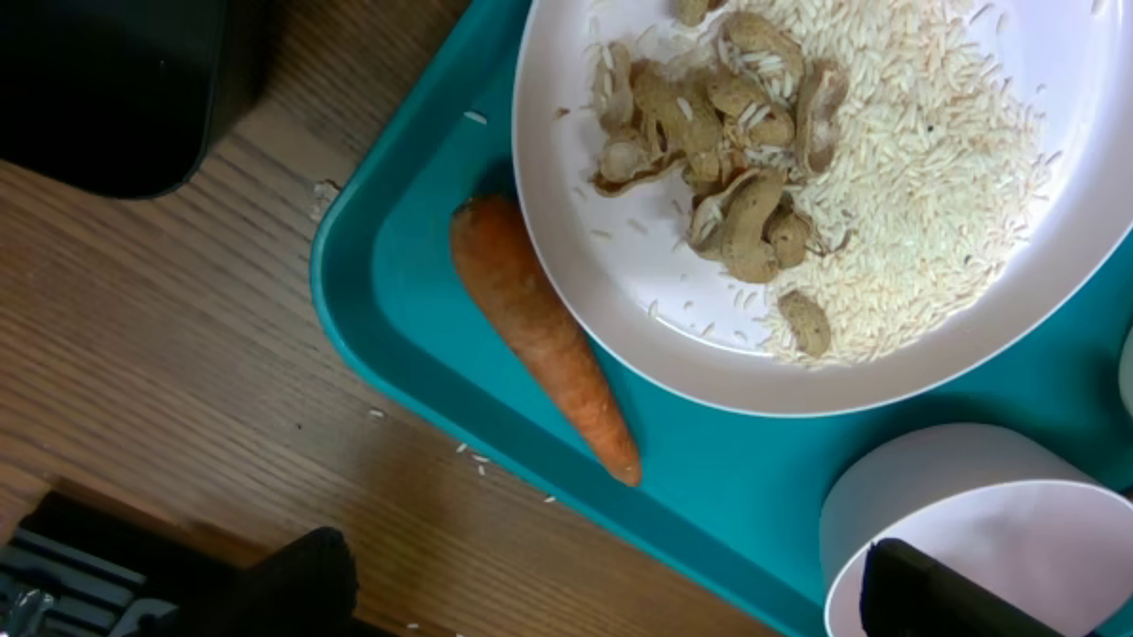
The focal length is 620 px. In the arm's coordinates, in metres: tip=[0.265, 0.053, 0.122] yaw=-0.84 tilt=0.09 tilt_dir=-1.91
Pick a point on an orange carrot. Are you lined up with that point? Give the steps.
Orange carrot: pixel (518, 301)
Spot straight below the gripper: (594, 259)
Error right in the picture ~ -0.023 m
Error up in the picture ~ -0.006 m
Picture right, in the arm's axes = (cos(yaw), sin(yaw)) = (cos(-0.84), sin(-0.84)) = (0.667, -0.745)
Picture up, in the arm's axes = (-sin(yaw), cos(yaw)) = (0.745, 0.667)
Move = error right * picture right + error up * picture up = -0.023 * (0.667, -0.745) + (-0.006) * (0.745, 0.667) = (-0.020, 0.013) m
Target = tip + move = (0.265, 0.053) + (-0.020, 0.013) = (0.245, 0.066) m
Distance to move = sqrt((-0.020)**2 + 0.013**2) = 0.024 m
Lined up (within 0.02 m)? 0.024 >= 0.02, so no
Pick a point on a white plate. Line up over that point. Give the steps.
White plate: pixel (1122, 59)
Spot straight below the gripper: (594, 259)
Error right in the picture ~ 0.150 m
Error up in the picture ~ 0.059 m
Picture right, in the arm's axes = (cos(yaw), sin(yaw)) = (cos(-0.84), sin(-0.84)) = (0.667, -0.745)
Picture up, in the arm's axes = (-sin(yaw), cos(yaw)) = (0.745, 0.667)
Move = error right * picture right + error up * picture up = 0.150 * (0.667, -0.745) + 0.059 * (0.745, 0.667) = (0.144, -0.072) m
Target = tip + move = (0.265, 0.053) + (0.144, -0.072) = (0.409, -0.019) m
Distance to move = sqrt(0.144**2 + (-0.072)**2) = 0.161 m
Lined up to begin with (within 0.02 m)? 0.161 >= 0.02, so no
